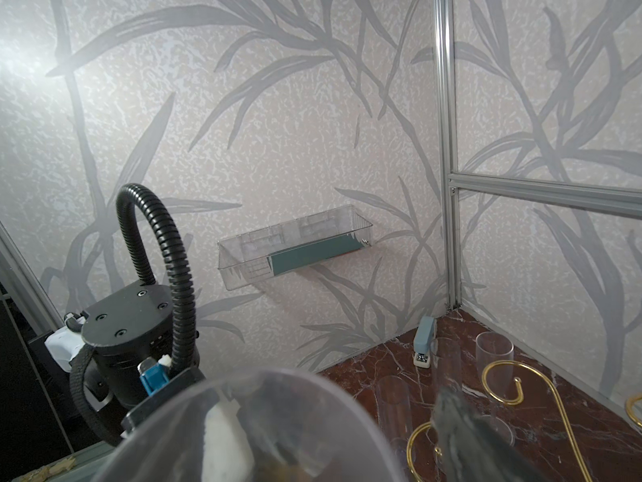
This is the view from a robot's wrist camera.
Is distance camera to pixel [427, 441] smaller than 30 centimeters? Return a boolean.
false
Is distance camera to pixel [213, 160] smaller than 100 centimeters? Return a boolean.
true
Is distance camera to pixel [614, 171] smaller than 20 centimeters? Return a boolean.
false
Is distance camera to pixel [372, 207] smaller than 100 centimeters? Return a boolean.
true
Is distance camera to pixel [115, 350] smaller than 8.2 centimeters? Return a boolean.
false
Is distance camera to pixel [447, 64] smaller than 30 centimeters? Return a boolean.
false
